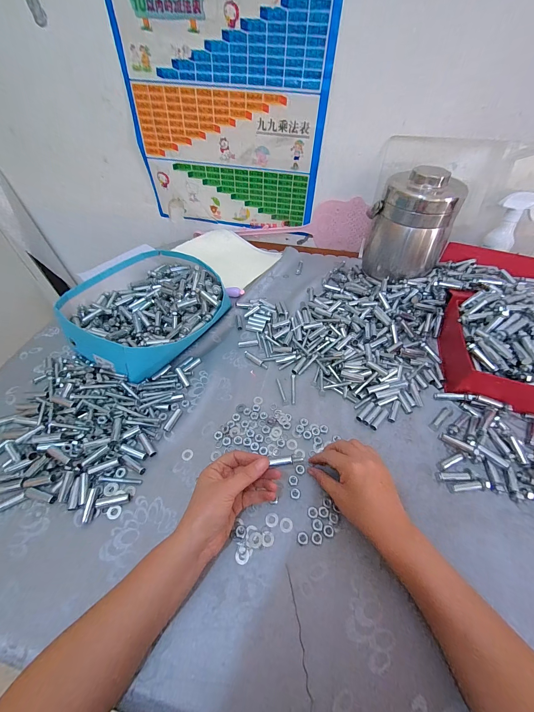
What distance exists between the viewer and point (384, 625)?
0.284 meters

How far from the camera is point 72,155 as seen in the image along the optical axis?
0.791 metres

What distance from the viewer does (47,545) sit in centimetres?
32.9

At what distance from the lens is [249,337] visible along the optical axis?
55.5cm

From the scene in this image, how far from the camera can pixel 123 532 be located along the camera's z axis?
338mm

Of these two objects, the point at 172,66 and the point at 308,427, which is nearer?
the point at 308,427

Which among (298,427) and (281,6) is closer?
(298,427)

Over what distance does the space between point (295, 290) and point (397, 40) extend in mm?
481

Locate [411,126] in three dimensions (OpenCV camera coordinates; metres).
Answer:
(0.309, -0.490, 0.577)

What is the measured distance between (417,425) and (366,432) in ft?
0.281

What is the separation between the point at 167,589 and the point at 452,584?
274mm

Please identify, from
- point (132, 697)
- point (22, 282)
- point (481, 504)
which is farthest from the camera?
point (22, 282)

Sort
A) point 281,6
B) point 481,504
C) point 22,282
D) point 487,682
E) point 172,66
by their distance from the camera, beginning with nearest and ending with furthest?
point 487,682
point 481,504
point 281,6
point 172,66
point 22,282

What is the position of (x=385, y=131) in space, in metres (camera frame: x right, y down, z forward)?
(0.259, -0.488, 0.589)

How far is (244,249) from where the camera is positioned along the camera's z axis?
30.40 inches

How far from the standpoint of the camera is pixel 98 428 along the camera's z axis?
0.408 metres

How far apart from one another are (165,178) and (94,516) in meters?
0.803

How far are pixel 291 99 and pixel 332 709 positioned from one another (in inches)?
36.57

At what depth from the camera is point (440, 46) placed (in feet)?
1.604

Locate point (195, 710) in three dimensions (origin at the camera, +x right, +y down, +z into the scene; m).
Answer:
(-0.066, 0.325, 0.248)

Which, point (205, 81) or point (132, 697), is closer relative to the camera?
point (132, 697)

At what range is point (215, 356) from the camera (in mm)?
524

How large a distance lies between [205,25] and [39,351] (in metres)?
0.714
